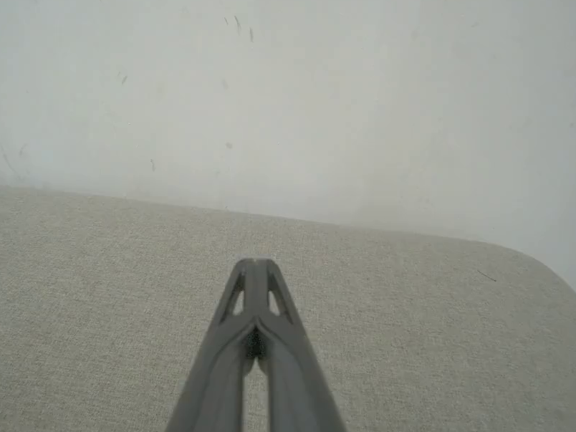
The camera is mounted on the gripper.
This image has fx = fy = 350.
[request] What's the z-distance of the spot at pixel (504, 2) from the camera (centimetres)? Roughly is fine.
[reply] Roughly 44 centimetres from the viewpoint.
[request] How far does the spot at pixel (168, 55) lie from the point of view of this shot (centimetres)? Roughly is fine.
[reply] The spot at pixel (168, 55) sits about 49 centimetres away.
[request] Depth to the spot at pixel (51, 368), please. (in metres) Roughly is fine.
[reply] That's 0.21 metres.
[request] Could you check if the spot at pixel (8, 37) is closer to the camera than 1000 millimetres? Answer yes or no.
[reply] Yes.
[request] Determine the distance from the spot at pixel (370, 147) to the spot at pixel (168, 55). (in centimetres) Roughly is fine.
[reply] About 31 centimetres.
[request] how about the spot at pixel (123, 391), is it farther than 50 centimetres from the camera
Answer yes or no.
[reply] No.
